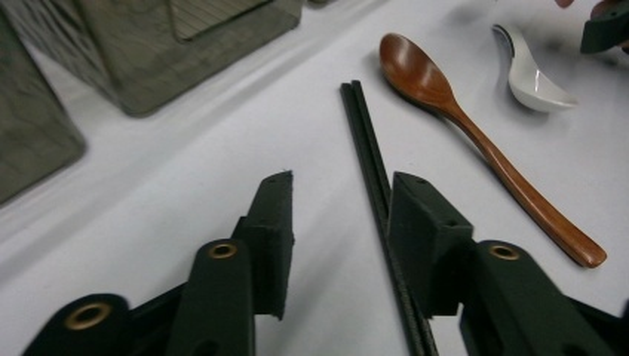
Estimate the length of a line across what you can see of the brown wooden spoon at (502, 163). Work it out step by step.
True size ≈ 17.7 cm
Edge pixels: (382, 43), (601, 262)
Apparent size = √((601 - 382)² + (262 - 43)²) = 310 px
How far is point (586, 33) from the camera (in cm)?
19.0
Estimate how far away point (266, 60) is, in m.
0.220
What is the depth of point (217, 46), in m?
0.189
